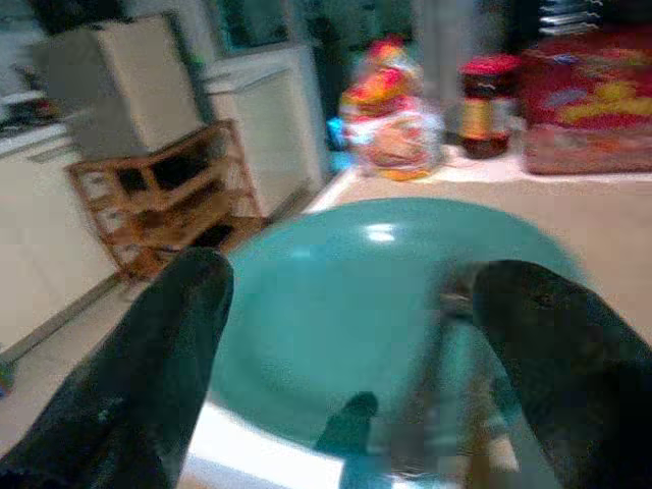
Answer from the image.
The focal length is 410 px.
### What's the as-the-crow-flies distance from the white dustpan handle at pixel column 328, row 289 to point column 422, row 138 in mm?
no white dustpan handle in this image

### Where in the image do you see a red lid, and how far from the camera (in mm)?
column 491, row 65, 442 mm

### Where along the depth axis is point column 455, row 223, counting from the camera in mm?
307

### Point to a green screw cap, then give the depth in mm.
no green screw cap in this image

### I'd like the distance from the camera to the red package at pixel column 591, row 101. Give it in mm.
369

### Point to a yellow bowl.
not in this picture

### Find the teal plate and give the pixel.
column 346, row 295

